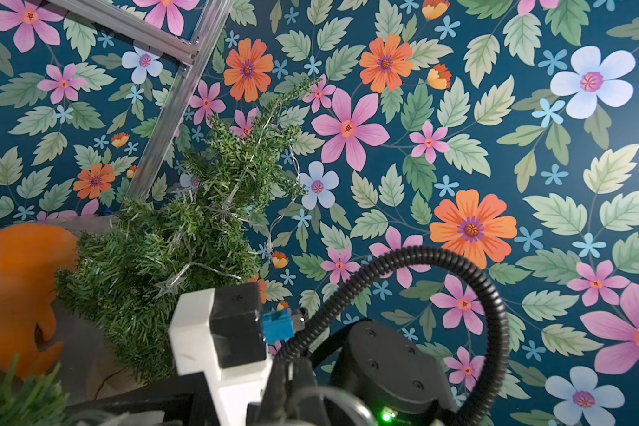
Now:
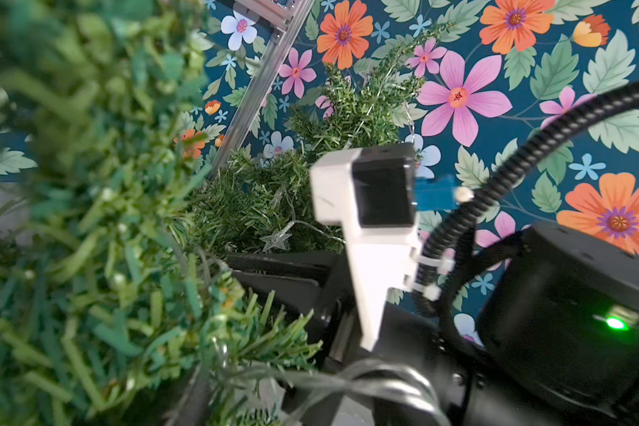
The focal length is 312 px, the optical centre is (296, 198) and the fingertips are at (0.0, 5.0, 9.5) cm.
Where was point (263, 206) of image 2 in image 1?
[157, 253]
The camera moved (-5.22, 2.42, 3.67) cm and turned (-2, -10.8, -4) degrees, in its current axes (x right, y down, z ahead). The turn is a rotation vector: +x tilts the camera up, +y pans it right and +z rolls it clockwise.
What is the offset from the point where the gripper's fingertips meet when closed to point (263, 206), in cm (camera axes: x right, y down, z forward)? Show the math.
In image 1: (157, 253)
Lens distortion: small
Without the rotation = (157, 253) rotated by (2, 10.8, 4) degrees = (220, 232)
Shift in x = 220 - 263 = -43 px
Pixels from centre = 220 - 296 = -76 px
Depth = (focal length * move right - pixels from centre * move ahead) / shift = (312 * (-5.22) - (-76) * 3.67) / (-43) = (-1628.64 - (-278.92)) / (-43) = -1349.72 / (-43) = 31.4 cm
Right of the camera = (x - centre x) * depth / focal length = (263 - 296) * 31.4 / 312 = -3.3 cm
Down from the camera = (y - centre y) * depth / focal length = (206 - 198) * 31.4 / 312 = 0.8 cm
Offset = (right, down, depth) - fingertips = (-3.3, 0.8, 31.4) - (0.0, 5.0, 9.5) = (-3.3, -4.2, 21.9) cm
Is that point where the fingertips would close? no
